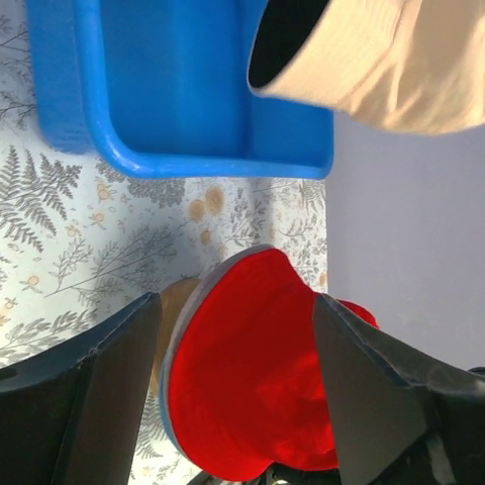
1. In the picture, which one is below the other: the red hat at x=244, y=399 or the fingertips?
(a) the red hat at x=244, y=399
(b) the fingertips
(a) the red hat at x=244, y=399
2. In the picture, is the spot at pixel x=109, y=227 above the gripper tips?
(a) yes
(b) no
(a) yes
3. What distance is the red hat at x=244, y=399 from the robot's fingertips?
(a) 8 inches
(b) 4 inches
(a) 8 inches
